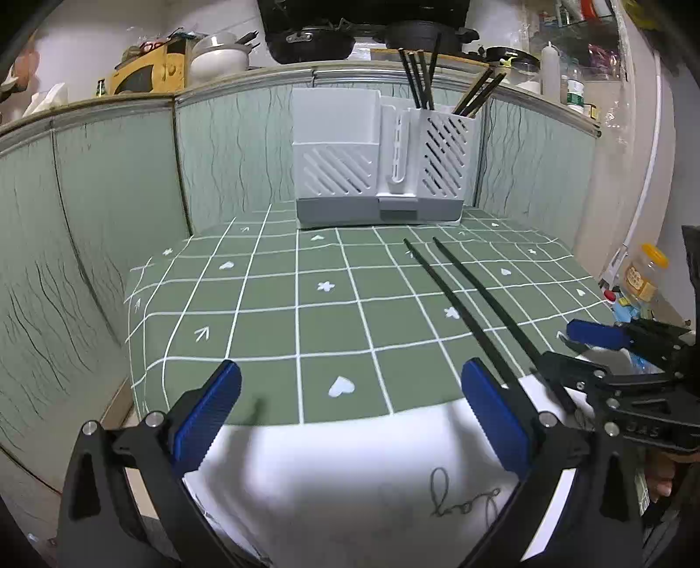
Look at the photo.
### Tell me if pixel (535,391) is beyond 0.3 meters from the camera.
no

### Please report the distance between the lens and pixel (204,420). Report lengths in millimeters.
roughly 75 millimeters

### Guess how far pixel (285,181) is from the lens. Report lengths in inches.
roughly 27.4 inches

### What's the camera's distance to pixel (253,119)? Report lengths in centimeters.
roughly 59.2 centimeters

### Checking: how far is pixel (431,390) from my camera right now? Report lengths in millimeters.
roughly 147 millimeters

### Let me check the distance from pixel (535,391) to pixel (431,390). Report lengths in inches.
roughly 3.0 inches

